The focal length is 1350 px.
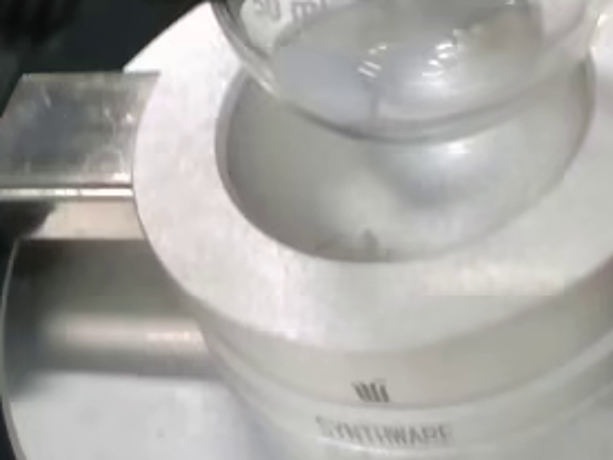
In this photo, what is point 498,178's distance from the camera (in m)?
0.176

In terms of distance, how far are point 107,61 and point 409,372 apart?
234 millimetres

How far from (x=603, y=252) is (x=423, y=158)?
27 mm

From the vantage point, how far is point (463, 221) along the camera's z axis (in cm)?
17.7

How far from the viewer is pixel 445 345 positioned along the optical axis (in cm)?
16.9

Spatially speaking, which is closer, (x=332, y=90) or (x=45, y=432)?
(x=332, y=90)

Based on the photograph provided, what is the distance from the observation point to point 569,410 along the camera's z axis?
187 millimetres

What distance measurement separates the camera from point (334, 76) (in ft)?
0.517

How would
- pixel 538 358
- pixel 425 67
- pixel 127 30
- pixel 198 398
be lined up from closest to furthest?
pixel 425 67 < pixel 538 358 < pixel 198 398 < pixel 127 30

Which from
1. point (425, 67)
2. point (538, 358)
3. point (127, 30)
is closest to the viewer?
point (425, 67)

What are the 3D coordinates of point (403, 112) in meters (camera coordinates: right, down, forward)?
(0.011, -0.014, 0.159)

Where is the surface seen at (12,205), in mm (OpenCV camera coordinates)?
(-45, -4, 208)

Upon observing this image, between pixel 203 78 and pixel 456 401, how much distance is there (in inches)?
2.45

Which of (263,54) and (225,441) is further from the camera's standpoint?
(225,441)

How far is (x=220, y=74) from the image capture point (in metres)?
0.202

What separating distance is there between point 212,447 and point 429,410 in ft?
0.119

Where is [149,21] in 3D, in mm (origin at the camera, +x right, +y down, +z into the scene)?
(-45, -60, 392)

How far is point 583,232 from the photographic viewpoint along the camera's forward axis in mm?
171

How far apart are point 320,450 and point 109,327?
0.042 m

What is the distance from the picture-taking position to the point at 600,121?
7.02 inches

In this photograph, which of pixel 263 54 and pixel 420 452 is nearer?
pixel 263 54

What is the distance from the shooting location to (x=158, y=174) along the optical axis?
0.194m

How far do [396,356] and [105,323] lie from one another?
2.46 inches
